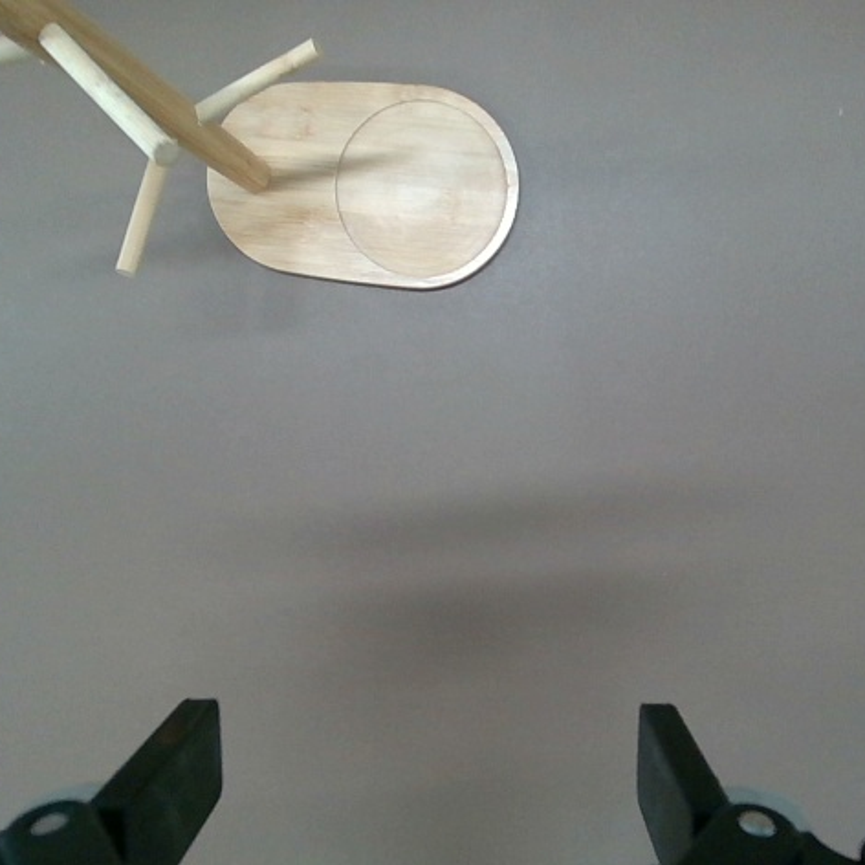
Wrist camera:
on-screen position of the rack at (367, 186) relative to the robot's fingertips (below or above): above
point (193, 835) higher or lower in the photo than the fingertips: lower
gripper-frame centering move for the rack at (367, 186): left by 2.6 inches, up by 8.5 inches
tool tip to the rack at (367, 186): 16.4 inches
